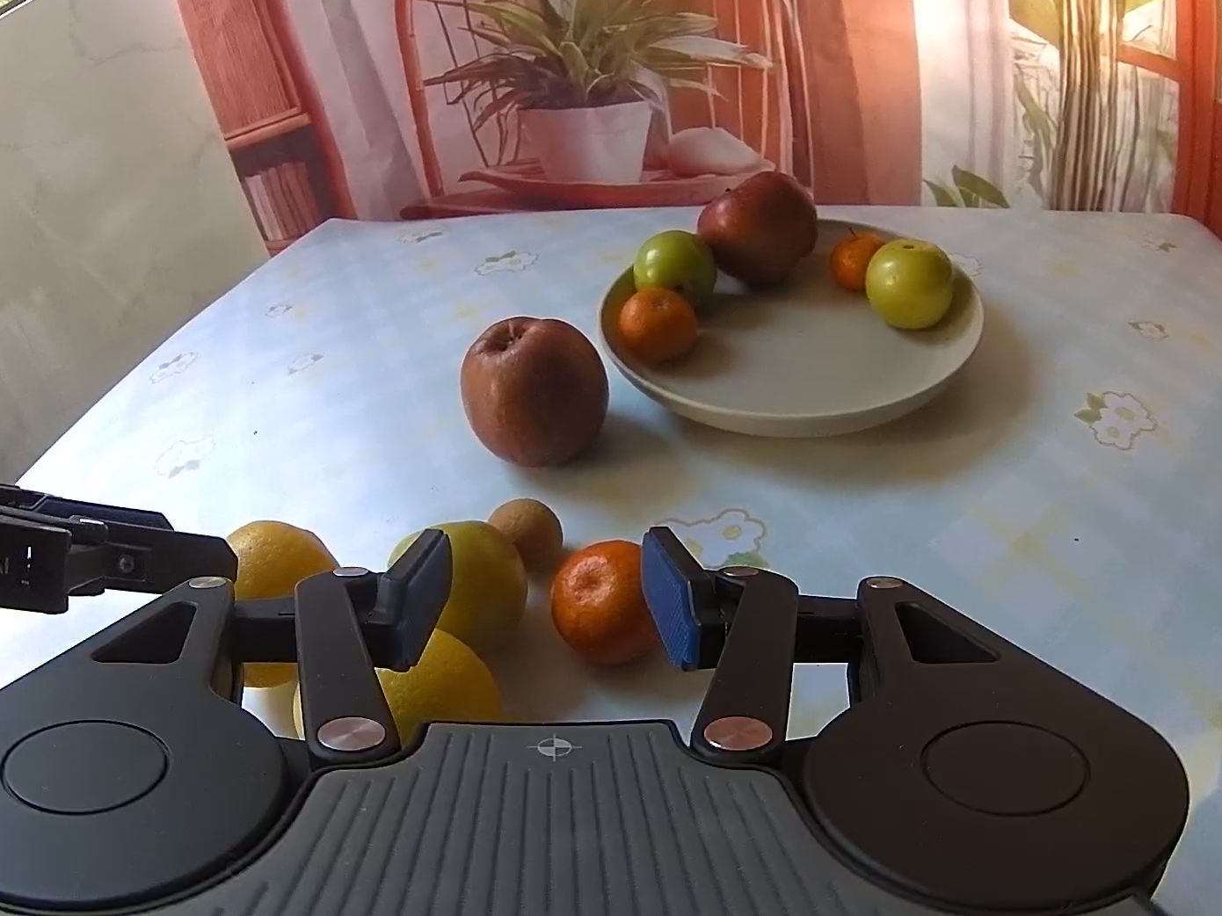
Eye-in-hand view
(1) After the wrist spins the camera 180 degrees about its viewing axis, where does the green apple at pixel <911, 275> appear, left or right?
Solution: left
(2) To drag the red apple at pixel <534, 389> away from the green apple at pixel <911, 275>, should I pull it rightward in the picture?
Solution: no
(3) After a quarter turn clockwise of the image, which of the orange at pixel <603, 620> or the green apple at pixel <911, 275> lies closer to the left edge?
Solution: the orange
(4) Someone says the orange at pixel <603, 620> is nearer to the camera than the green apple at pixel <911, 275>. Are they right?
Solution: yes
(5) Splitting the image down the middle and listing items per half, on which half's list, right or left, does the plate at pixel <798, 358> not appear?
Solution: left
